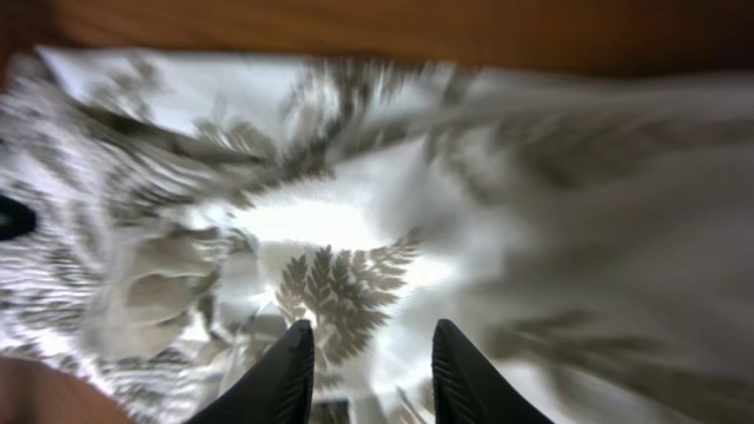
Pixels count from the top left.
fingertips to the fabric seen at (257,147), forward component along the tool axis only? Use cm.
11.0 centimeters
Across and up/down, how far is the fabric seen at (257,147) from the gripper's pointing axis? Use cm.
left 5.7 centimeters; up 2.2 centimeters
